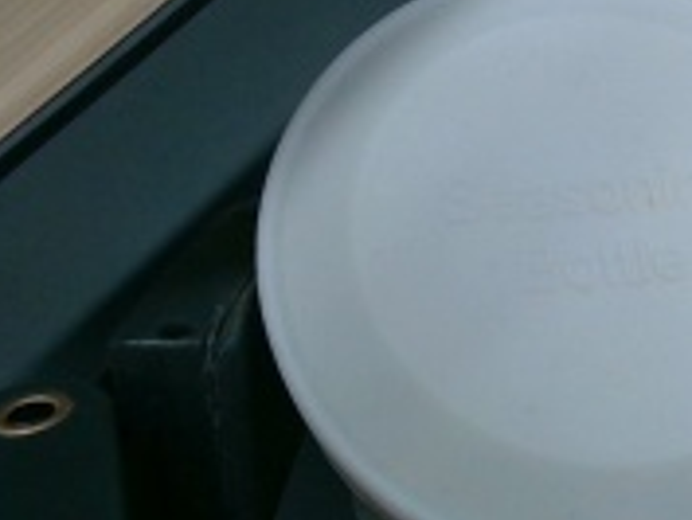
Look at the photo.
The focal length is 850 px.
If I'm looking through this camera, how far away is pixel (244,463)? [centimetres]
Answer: 8.3 centimetres
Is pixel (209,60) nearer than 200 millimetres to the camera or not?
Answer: no
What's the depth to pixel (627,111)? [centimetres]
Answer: 8.0 centimetres
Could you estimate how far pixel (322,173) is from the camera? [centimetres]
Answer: 8.2 centimetres
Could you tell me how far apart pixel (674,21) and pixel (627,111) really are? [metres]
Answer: 0.012 metres
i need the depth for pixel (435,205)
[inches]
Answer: 3.1 inches
